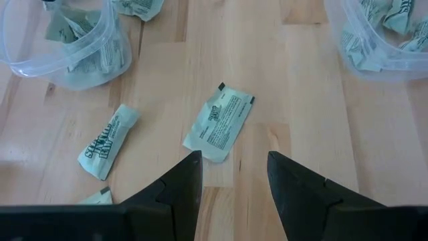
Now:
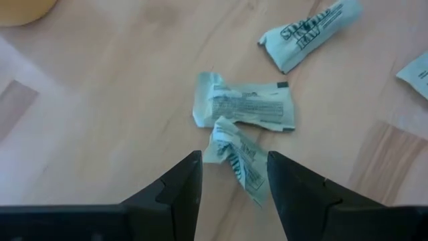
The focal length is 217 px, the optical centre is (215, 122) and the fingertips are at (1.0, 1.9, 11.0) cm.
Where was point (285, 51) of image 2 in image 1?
[95, 165]
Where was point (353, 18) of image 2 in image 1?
[131, 120]
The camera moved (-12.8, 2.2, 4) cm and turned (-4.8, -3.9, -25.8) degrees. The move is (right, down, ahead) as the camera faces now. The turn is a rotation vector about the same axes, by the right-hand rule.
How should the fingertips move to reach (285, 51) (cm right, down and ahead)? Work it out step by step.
Match in image 1: (95, 165)
Lens distortion: small
Corrected for the turn = (95, 165) rotated by (4.8, 3.9, 25.8) degrees = (111, 95)
Parallax in x = 111 - 285 = -174 px
Pixels from centre = 111 - 215 = -104 px
Depth = (focal length * move right - pixels from centre * move ahead) / parallax = (217 * (-12.8) - (-104) * 4) / (-174) = (-2777.6 - (-416)) / (-174) = -2361.6 / (-174) = 13.6 cm
Right of the camera = (x - centre x) * depth / focal length = (285 - 215) * 13.6 / 217 = 4.4 cm
Down from the camera = (y - centre y) * depth / focal length = (51 - 122) * 13.6 / 217 = -4.4 cm
Offset = (right, down, depth) - fingertips = (4.4, -4.4, 13.6) - (1.0, 1.9, 11.0) = (3.4, -6.3, 2.6) cm
Would closing now pinch that exact spot? no
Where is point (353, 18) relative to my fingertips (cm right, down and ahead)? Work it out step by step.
Match in image 1: (131, 120)
Lens distortion: small
Corrected for the turn = (131, 120) rotated by (4.8, 3.9, 25.8) degrees = (159, 70)
Parallax in x = 159 - 353 = -194 px
Pixels from centre = 159 - 215 = -56 px
Depth = (focal length * move right - pixels from centre * move ahead) / parallax = (217 * (-12.8) - (-56) * 4) / (-194) = (-2777.6 - (-224)) / (-194) = -2553.6 / (-194) = 13.2 cm
Right of the camera = (x - centre x) * depth / focal length = (353 - 215) * 13.2 / 217 = 8.4 cm
Down from the camera = (y - centre y) * depth / focal length = (18 - 122) * 13.2 / 217 = -6.3 cm
Offset = (right, down, depth) - fingertips = (8.4, -6.3, 13.2) - (1.0, 1.9, 11.0) = (7.4, -8.2, 2.2) cm
Would closing now pinch that exact spot? no
